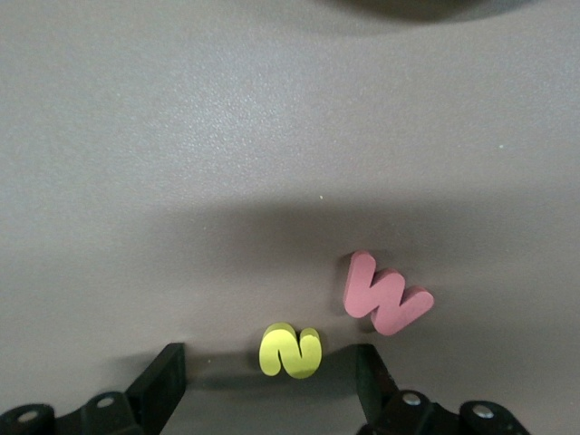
Operator: How far into the scene is the point at column 66, row 230, counting from the camera?
Robot: 5.5 inches.
Operator: How far away does the point at column 437, row 253 sit from the point where this was shot?
Robot: 5.6 inches.
Operator: i need the depth for the point at column 259, row 380
Robot: 5.8 inches.
Operator: So how far is the point at column 565, row 120 from the point at column 259, row 380?
Robot: 6.3 inches.
Operator: What's the camera depth reading for the point at column 120, row 117?
Robot: 5.3 inches.
Operator: How far is the point at column 412, row 81 from me, looking through this camera?
Robot: 5.2 inches.
Operator: What is the Euclidean distance between the point at column 24, row 184 and the point at column 120, row 117?
Robot: 1.8 inches.
Operator: Find the distance between the point at column 437, row 253 and the point at column 66, row 230.
Robot: 5.9 inches.
